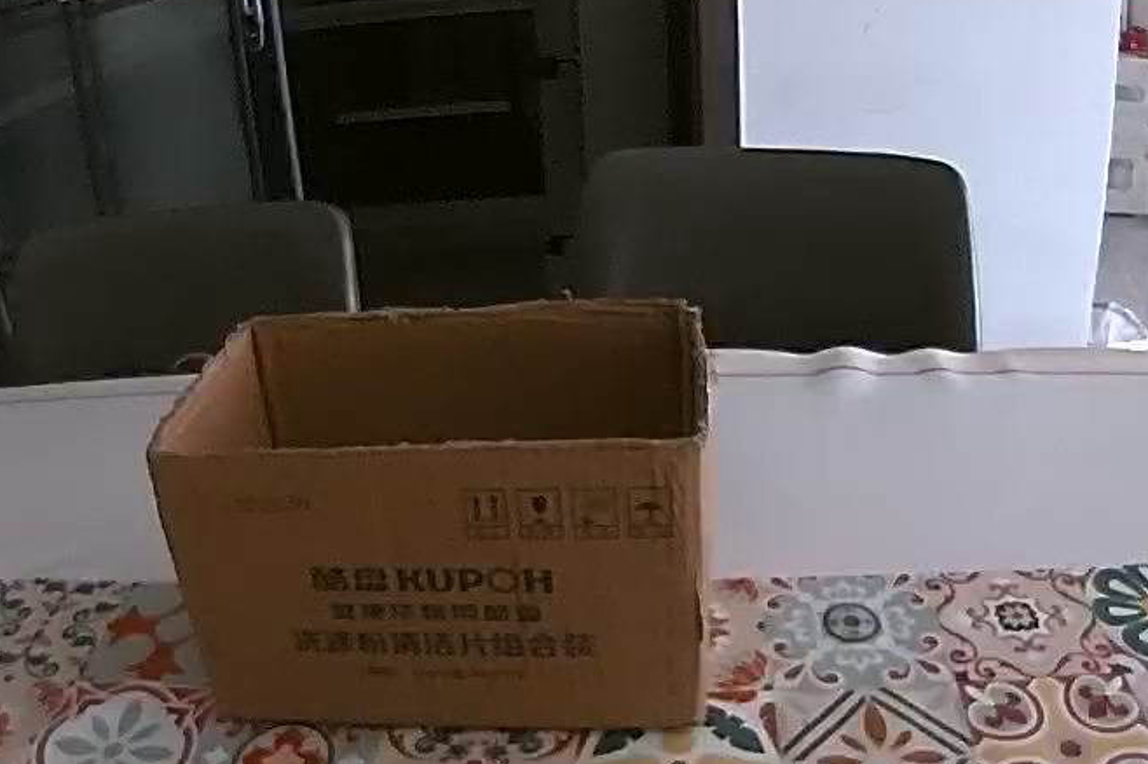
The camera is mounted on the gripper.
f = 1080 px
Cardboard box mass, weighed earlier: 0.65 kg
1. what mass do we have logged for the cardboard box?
0.65 kg
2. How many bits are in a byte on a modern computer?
8 bits
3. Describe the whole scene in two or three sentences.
A brown cardboard box with its top open stands on a surface with a colourful tile-style pattern. Behind it is a white band with a wavy edge, then two dark chair backs. The background has dark cabinet-like furniture on the left and a bright white panel on the right.
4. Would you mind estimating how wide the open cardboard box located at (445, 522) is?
I'd estimate 22.2 cm.
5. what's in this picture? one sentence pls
An open cardboard box with dark printing sits on a patterned tabletop, with two dark chairs behind it.
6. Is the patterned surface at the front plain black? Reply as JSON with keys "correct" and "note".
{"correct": false, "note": "The surface has a multicoloured tile-style pattern, not plain black."}
